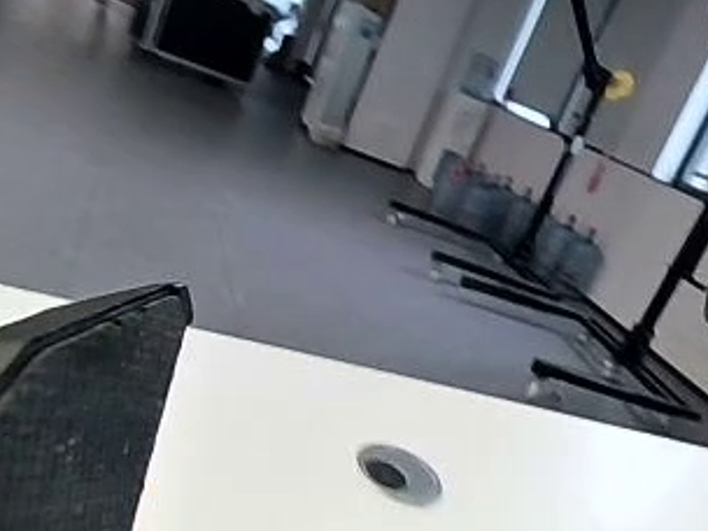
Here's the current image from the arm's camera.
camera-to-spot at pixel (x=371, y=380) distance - 54.9 centimetres
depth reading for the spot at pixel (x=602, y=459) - 56.7 centimetres
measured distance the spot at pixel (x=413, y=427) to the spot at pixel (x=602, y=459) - 17.9 centimetres
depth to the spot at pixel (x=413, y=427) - 50.8 centimetres
